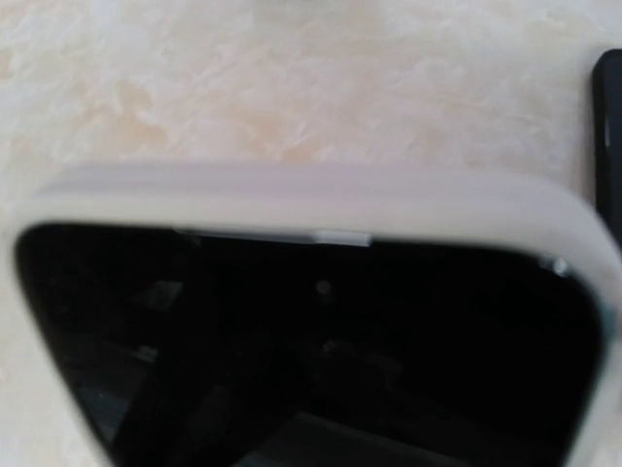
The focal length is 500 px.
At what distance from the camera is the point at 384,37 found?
0.24 metres

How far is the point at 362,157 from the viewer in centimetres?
22.5

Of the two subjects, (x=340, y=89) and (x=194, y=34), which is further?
(x=194, y=34)

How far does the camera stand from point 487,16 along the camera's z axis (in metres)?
0.24

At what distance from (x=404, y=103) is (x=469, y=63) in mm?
42

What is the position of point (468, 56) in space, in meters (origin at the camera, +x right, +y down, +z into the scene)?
(0.082, -0.089, 0.235)

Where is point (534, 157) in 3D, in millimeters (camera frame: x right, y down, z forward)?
(105, -35, 216)

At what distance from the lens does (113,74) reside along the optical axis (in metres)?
0.26

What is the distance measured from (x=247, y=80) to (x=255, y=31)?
3.2cm

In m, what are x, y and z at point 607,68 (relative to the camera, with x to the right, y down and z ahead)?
(0.146, -0.080, 0.211)

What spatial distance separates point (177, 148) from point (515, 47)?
0.589ft

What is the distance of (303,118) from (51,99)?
147 millimetres

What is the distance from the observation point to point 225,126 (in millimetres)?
238

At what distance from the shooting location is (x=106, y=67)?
260 millimetres

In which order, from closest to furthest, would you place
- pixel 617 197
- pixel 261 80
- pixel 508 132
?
pixel 617 197, pixel 508 132, pixel 261 80

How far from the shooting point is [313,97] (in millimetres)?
238

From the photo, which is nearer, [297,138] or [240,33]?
[297,138]

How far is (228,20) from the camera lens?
0.26 m

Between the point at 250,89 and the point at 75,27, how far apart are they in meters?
0.13

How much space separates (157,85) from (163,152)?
4.2 cm

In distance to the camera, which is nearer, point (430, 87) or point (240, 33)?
point (430, 87)

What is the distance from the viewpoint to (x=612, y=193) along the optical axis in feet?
0.64

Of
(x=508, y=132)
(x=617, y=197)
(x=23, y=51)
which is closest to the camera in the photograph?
(x=617, y=197)
